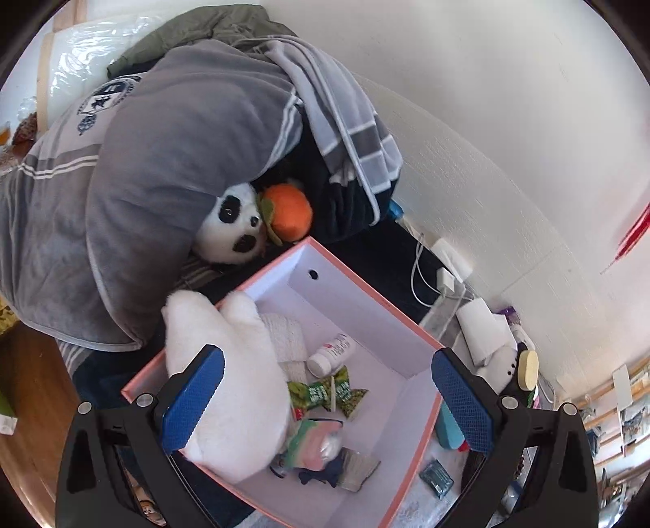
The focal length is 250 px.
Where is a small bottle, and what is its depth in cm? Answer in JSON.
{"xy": [332, 354], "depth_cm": 37.8}
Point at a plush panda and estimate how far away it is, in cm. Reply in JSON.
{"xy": [231, 235], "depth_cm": 38.4}
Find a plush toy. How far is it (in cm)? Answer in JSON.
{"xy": [240, 431], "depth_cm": 18.7}
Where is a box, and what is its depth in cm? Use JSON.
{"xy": [305, 284], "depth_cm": 45.0}
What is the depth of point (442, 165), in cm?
63.9
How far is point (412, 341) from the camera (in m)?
0.388
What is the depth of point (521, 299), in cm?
64.2
